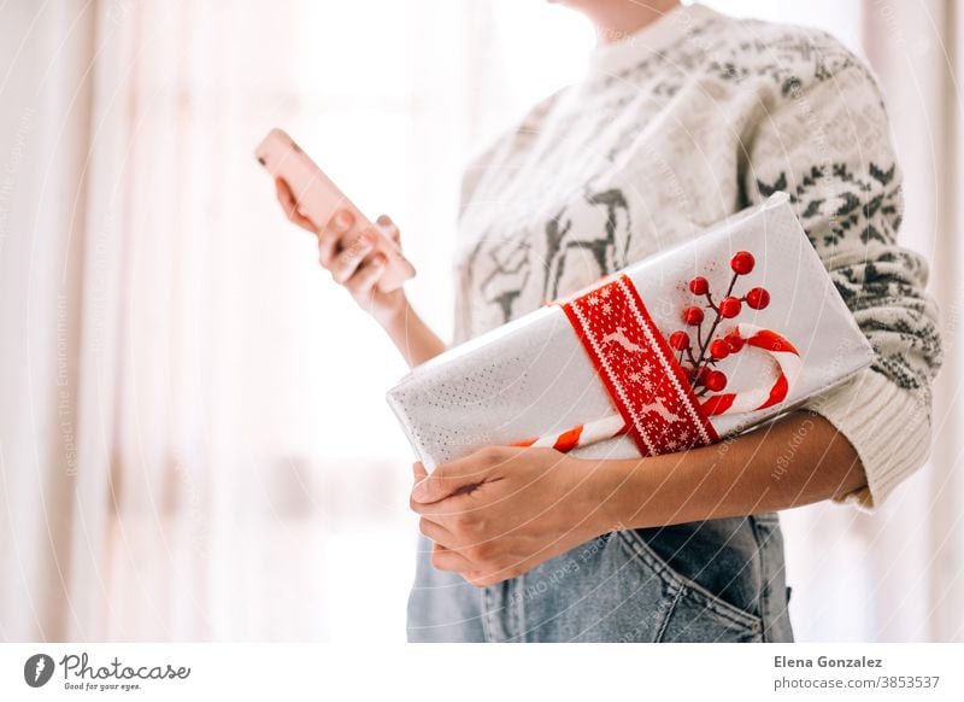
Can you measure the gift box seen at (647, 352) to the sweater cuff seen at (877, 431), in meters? 0.17 meters
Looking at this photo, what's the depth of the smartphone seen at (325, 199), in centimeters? 93 centimeters
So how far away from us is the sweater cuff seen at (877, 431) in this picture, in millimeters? 841 millimeters
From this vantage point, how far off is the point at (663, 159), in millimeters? 879 millimeters
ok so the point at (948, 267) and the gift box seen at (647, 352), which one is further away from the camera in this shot the point at (948, 267)
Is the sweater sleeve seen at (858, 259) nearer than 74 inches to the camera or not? yes
